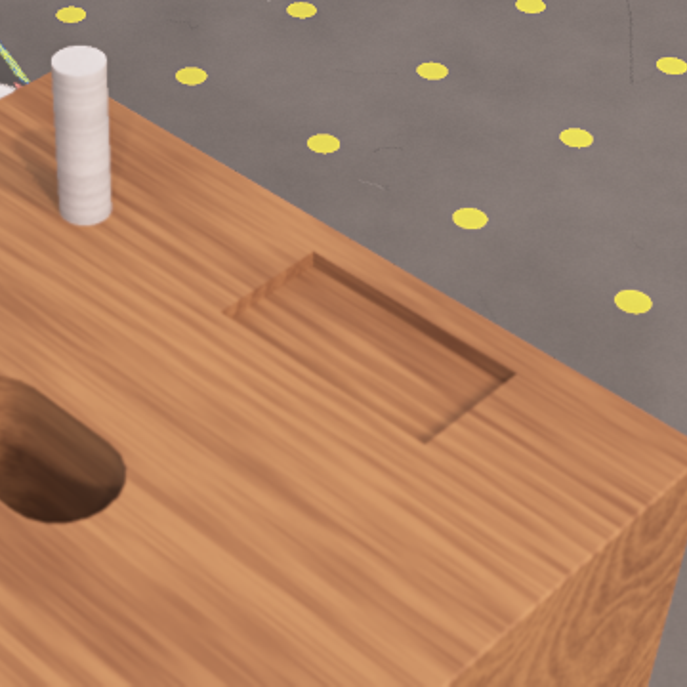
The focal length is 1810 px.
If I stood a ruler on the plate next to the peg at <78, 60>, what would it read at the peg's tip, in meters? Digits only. 0.032
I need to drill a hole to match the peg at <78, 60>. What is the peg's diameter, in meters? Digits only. 0.010
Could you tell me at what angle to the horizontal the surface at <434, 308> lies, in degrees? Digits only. 0
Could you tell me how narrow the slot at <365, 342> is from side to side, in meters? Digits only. 0.024
